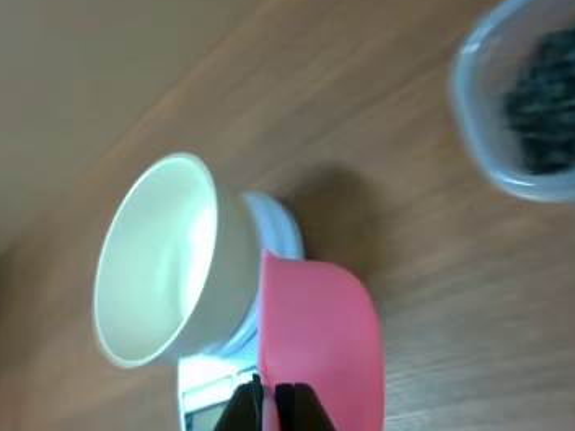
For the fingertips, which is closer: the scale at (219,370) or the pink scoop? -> the pink scoop
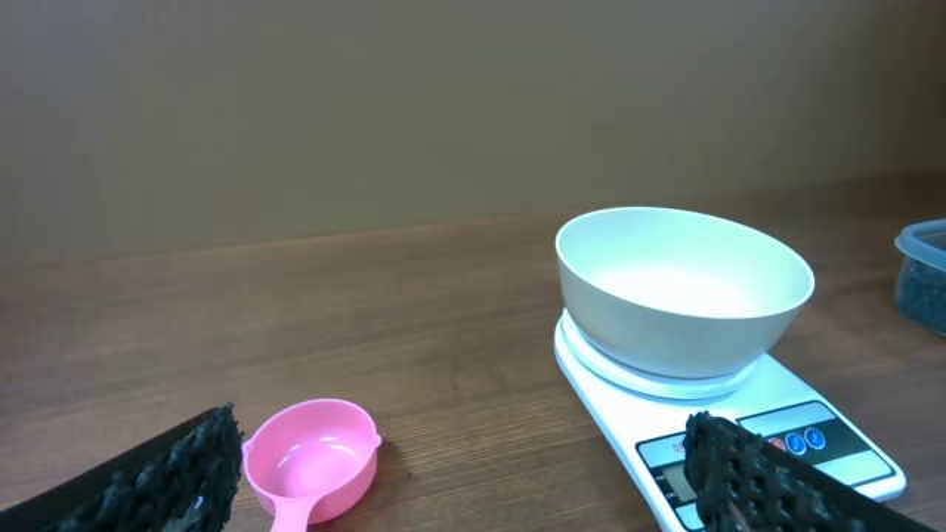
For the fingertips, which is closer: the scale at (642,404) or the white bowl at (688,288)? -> the scale
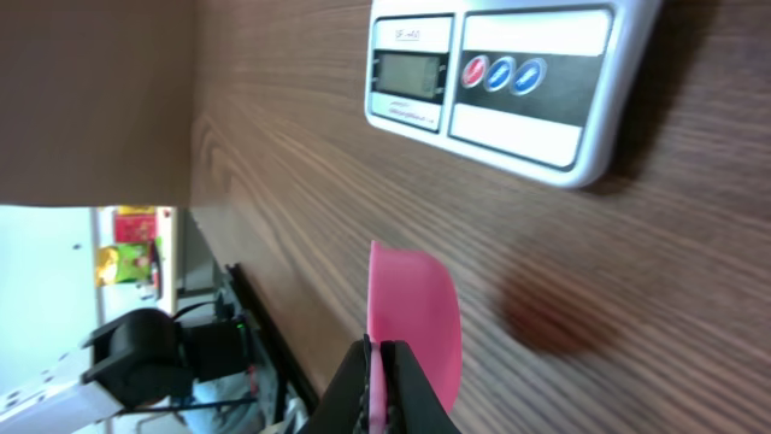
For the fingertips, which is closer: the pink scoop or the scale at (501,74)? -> the pink scoop
